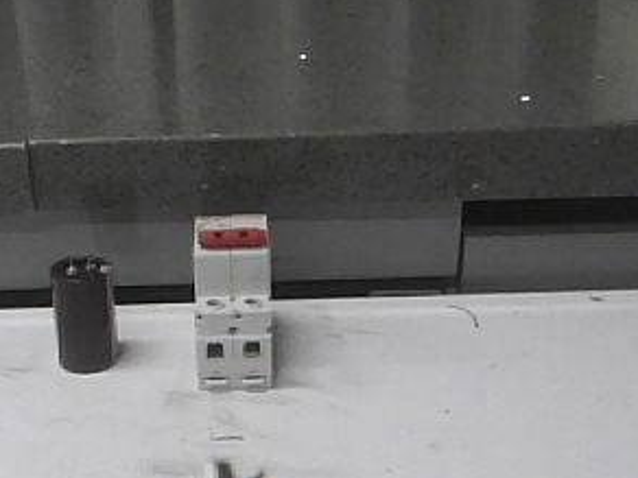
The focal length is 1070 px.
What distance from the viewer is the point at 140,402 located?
1.628 ft

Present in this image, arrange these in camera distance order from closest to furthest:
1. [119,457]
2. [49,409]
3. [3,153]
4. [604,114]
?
[119,457] → [49,409] → [3,153] → [604,114]

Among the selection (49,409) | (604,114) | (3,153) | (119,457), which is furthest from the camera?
(604,114)

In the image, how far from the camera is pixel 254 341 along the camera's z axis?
1.624ft

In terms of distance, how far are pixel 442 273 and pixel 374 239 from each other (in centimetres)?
4.4

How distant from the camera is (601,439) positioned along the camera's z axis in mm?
475

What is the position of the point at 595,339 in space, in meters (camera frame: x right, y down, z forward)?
(0.137, 0.051, 0.558)

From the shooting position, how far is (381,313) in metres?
0.580

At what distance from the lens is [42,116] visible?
58.9cm

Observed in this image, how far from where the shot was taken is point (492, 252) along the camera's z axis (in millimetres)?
602

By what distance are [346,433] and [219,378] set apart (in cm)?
6.8

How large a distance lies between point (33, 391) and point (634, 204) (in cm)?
33.5

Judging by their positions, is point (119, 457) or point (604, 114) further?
point (604, 114)

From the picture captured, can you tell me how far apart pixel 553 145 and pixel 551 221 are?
0.056 m

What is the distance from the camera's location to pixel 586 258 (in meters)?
0.608

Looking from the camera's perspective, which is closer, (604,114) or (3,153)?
(3,153)

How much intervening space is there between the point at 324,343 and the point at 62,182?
0.161 m

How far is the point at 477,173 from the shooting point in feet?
1.877

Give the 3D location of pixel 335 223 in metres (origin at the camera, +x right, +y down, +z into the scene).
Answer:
(0.009, -0.008, 0.587)

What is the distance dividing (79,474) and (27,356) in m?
0.109

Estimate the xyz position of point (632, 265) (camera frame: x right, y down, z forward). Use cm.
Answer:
(16.9, 1.5, 61.1)

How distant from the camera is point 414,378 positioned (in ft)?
1.704

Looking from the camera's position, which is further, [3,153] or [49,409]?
[3,153]
